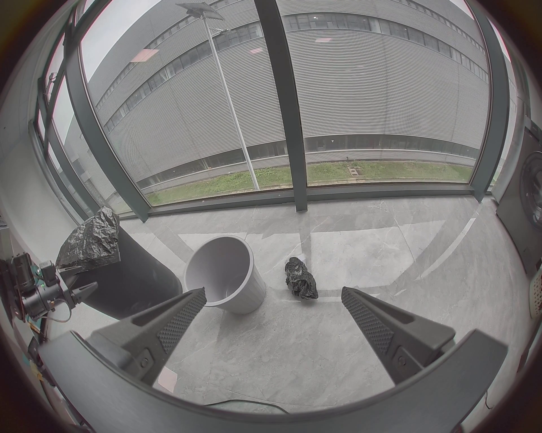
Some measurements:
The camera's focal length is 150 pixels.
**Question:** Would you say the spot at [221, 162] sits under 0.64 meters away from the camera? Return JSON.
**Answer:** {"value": false}

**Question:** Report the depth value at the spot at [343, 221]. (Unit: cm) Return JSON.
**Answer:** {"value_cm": 68.5}

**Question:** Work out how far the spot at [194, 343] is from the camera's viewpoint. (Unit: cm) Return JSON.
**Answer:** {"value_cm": 41.7}

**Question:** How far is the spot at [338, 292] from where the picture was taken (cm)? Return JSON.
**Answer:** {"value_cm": 46.7}

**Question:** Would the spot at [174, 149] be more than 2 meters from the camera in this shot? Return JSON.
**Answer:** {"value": false}

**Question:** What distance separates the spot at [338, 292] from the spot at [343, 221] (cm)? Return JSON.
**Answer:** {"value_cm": 35.6}

